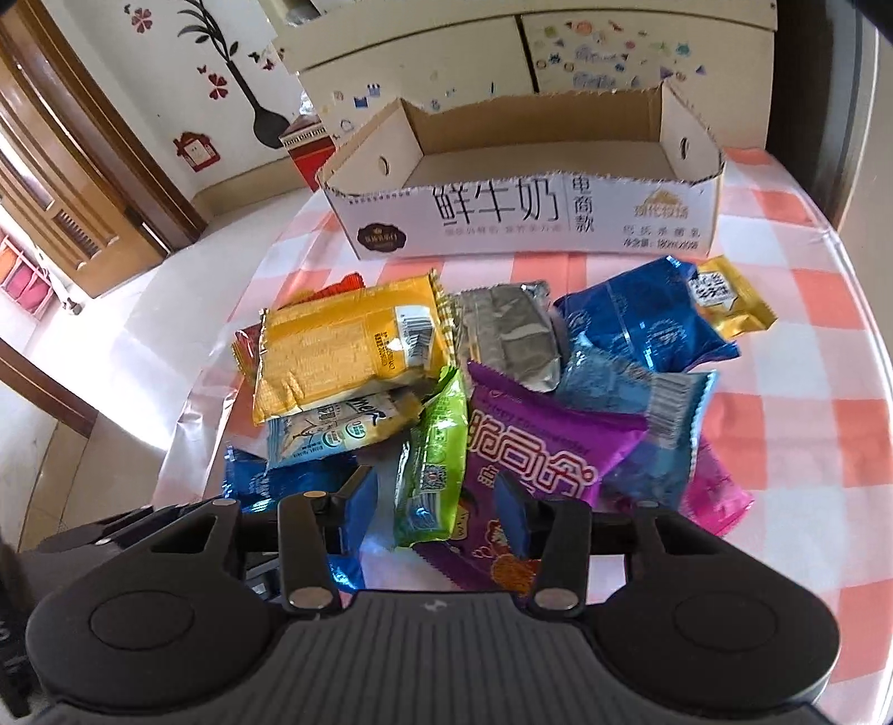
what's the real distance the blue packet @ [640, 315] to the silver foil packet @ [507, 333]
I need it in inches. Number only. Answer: 2.9
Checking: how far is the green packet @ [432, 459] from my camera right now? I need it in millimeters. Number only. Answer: 177
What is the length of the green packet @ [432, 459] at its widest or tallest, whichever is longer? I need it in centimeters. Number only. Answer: 8.0
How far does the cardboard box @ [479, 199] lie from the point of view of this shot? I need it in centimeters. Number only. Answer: 25.8
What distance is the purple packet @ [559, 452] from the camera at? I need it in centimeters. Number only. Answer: 16.0
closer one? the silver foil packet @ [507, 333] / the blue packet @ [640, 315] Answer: blue packet
